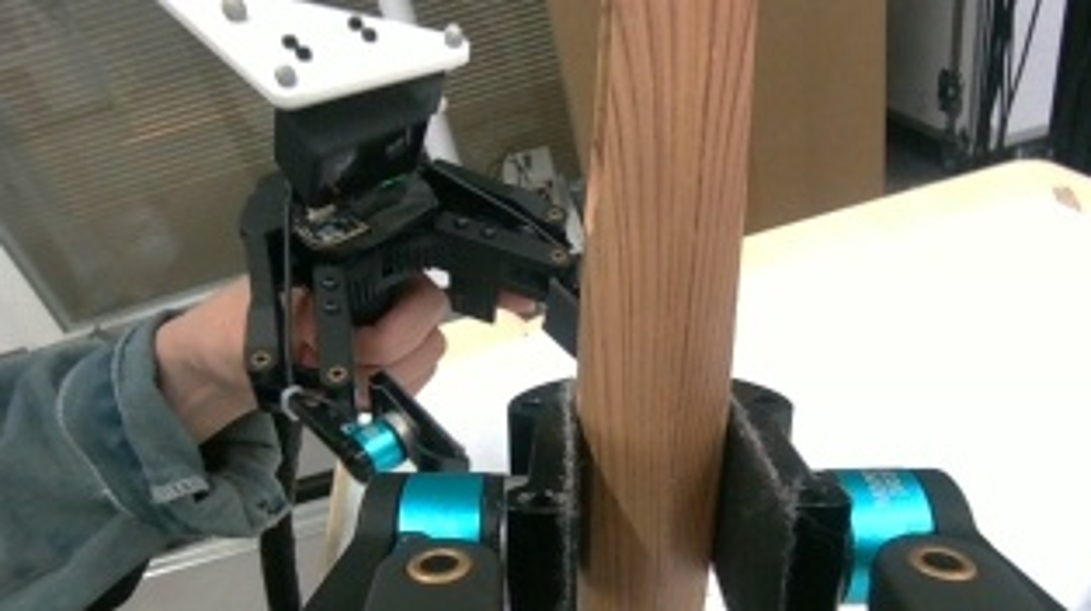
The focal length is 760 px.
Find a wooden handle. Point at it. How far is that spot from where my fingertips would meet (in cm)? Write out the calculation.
Where the fingertips would meet: pixel (627, 459), depth ≈ 11.2 cm
Wooden handle: pixel (675, 43), depth ≈ 7.2 cm
Forward = object depth - fingertip depth = 7.2 - 11.2 = -4.0 cm
Right of the fingertips ≈ 0.2 cm
Down from the fingertips ≈ -4.2 cm
Total distance = √(forward² + right² + down²) = √((-4.0)² + 0.2² + (-4.2)²) = 5.8 cm
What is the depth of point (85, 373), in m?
0.361
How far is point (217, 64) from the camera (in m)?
2.280
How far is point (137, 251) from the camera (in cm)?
253.2
